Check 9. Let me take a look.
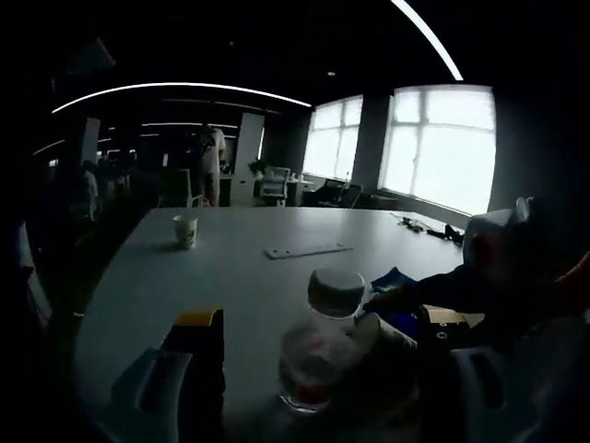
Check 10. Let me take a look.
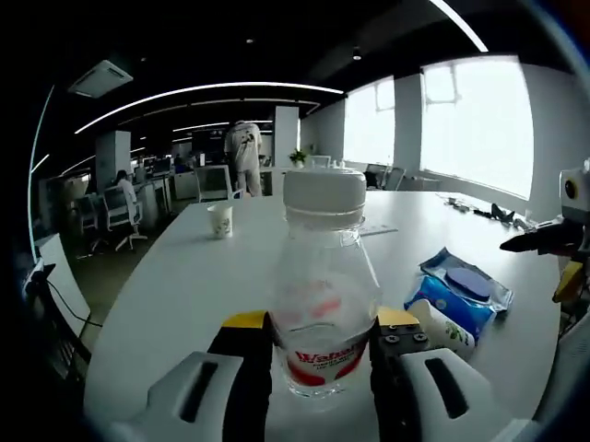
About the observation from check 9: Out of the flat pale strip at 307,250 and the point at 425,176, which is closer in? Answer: Pretty sure it's the flat pale strip at 307,250.
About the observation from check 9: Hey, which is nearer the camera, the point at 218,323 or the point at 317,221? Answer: The point at 218,323.
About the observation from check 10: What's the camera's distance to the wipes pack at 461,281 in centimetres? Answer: 28.2cm or so.
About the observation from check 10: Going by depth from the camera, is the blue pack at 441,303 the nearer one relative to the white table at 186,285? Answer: Yes.
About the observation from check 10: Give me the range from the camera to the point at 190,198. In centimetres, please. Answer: Roughly 399.8cm from the viewpoint.
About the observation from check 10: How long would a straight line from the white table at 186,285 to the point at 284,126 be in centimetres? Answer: Roughly 572.7cm in a straight line.
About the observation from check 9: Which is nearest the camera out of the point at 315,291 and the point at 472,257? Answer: Going with the point at 315,291.
